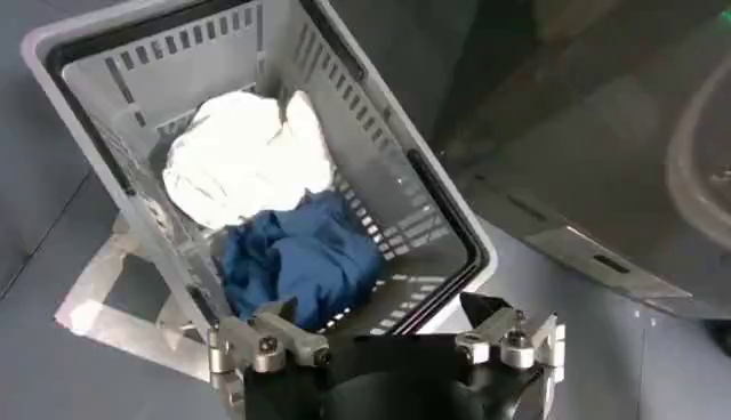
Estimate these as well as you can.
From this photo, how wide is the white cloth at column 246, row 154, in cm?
21.3cm.
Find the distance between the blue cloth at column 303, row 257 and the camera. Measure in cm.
46.2cm.
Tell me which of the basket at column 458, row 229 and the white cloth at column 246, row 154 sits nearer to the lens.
The basket.
